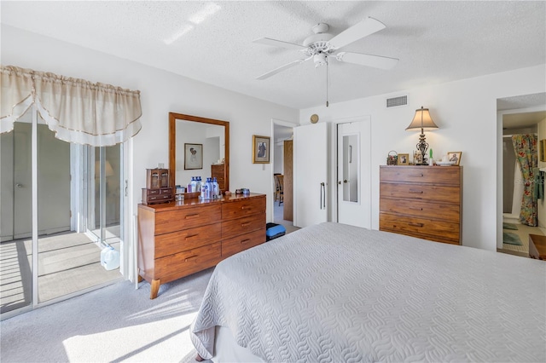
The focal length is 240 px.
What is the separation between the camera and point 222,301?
1396mm

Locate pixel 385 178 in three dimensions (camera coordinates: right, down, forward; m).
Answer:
(1.59, -0.04, 3.36)

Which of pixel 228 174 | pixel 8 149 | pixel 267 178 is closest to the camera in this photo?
pixel 8 149

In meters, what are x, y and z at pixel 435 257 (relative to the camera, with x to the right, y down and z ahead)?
(1.11, 0.52, 1.61)

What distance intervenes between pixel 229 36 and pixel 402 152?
9.73 ft

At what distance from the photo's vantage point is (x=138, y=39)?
2176mm

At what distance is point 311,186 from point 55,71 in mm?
3805

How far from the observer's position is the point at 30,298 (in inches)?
86.3

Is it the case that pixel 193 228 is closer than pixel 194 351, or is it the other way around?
pixel 194 351

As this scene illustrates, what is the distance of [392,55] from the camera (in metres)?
2.46

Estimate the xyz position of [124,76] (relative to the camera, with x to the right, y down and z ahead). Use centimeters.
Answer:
(-162, -115, 259)

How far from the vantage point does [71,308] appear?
2176mm

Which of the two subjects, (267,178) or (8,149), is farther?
(267,178)

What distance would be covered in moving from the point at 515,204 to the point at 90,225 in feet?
25.4

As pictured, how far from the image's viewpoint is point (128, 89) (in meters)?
2.59

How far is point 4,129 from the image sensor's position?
1927mm

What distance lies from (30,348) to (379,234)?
280 centimetres

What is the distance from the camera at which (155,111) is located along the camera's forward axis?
281cm

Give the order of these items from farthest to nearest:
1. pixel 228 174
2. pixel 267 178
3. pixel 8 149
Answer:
1. pixel 267 178
2. pixel 228 174
3. pixel 8 149

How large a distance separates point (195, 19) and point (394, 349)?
7.82 feet

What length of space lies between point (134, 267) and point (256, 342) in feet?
6.91

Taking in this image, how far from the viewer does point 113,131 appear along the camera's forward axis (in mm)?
2430
